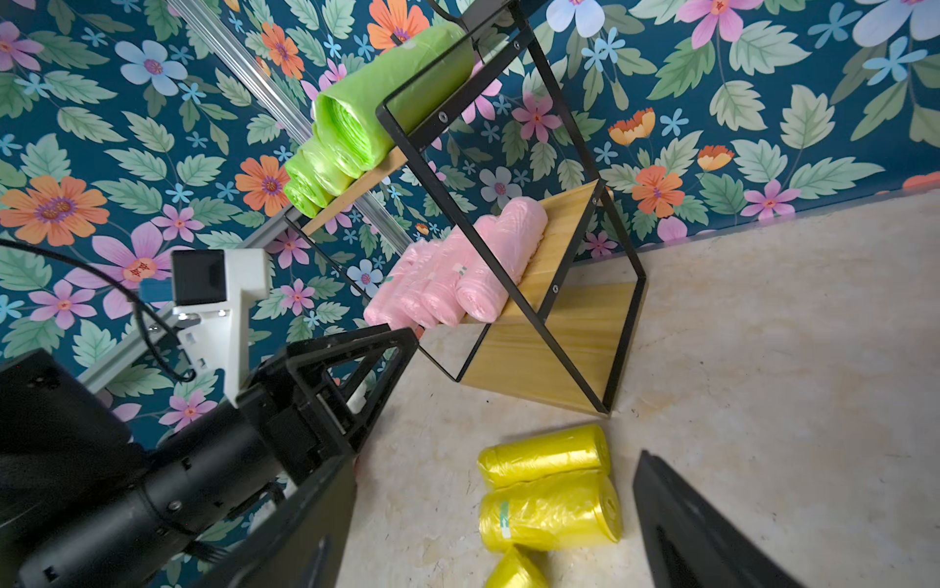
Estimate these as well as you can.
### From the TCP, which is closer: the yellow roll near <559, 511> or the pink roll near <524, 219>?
Closest is the yellow roll.

